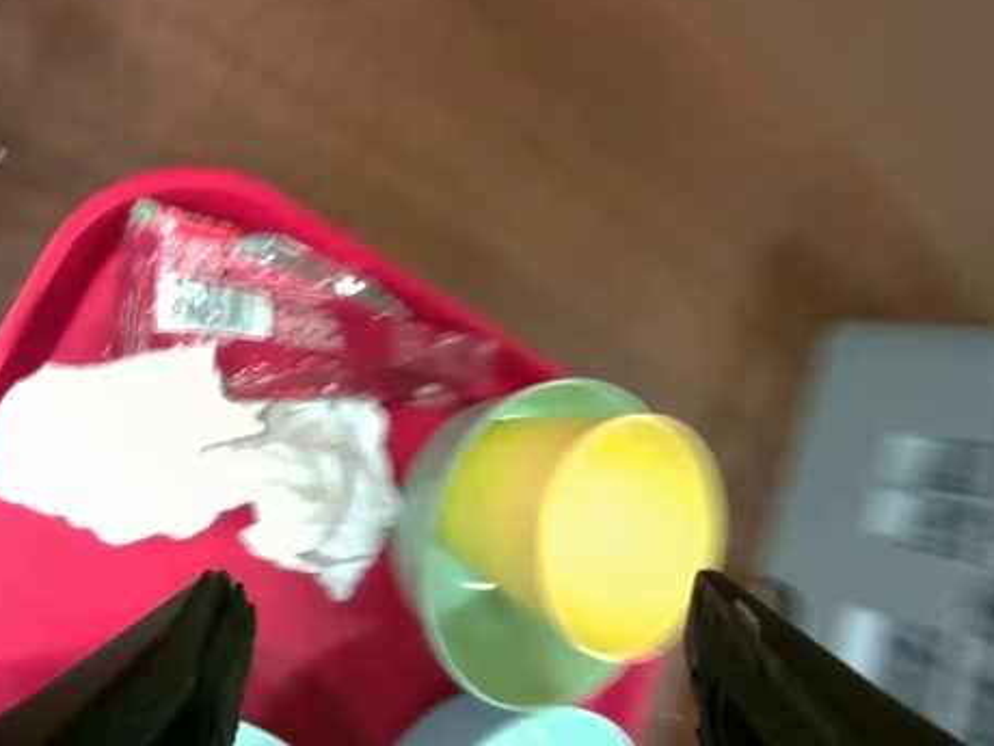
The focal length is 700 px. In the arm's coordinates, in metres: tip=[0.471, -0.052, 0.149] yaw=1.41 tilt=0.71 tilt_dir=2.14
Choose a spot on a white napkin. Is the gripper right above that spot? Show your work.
White napkin: at (130, 455)
Where the gripper would land: (227, 472)
Gap right in the picture ≈ -0.025 m
Gap up in the picture ≈ 0.006 m
Picture right, in the arm's axes = (cos(yaw), sin(yaw)) = (cos(1.41), sin(1.41)) = (0.160, 0.987)
Picture up, in the arm's axes = (-sin(yaw), cos(yaw)) = (-0.987, 0.160)
Move = gap right · picture right + gap up · picture up = -0.025 · (0.160, 0.987) + 0.006 · (-0.987, 0.160) = (-0.010, -0.024) m
New position = tip + move = (0.471, -0.052) + (-0.010, -0.024) = (0.461, -0.076) m
Length of the move = √((-0.010)² + (-0.024)²) = 0.026 m
Lined up (within 0.02 m)? 0.026 ≥ 0.02, so no
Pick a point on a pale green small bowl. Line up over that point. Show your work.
Pale green small bowl: at (515, 662)
Where the gripper would land: (227, 472)
Gap right in the picture ≈ 0.099 m
Gap up in the picture ≈ -0.076 m
Picture right, in the arm's axes = (cos(yaw), sin(yaw)) = (cos(1.41), sin(1.41)) = (0.160, 0.987)
Picture up, in the arm's axes = (-sin(yaw), cos(yaw)) = (-0.987, 0.160)
Move = gap right · picture right + gap up · picture up = 0.099 · (0.160, 0.987) + (-0.076) · (-0.987, 0.160) = (0.091, 0.086) m
New position = tip + move = (0.471, -0.052) + (0.091, 0.086) = (0.562, 0.034) m
Length of the move = √(0.091² + 0.086²) = 0.125 m
Lined up already (within 0.02 m)? 0.125 ≥ 0.02, so no
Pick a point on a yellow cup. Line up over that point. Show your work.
Yellow cup: at (586, 509)
Where the gripper would land: (227, 472)
Gap right in the picture ≈ 0.101 m
Gap up in the picture ≈ -0.014 m
Picture right, in the arm's axes = (cos(yaw), sin(yaw)) = (cos(1.41), sin(1.41)) = (0.160, 0.987)
Picture up, in the arm's axes = (-sin(yaw), cos(yaw)) = (-0.987, 0.160)
Move = gap right · picture right + gap up · picture up = 0.101 · (0.160, 0.987) + (-0.014) · (-0.987, 0.160) = (0.030, 0.097) m
New position = tip + move = (0.471, -0.052) + (0.030, 0.097) = (0.501, 0.045) m
Length of the move = √(0.030² + 0.097²) = 0.102 m
Lined up already (within 0.02 m)? 0.102 ≥ 0.02, so no
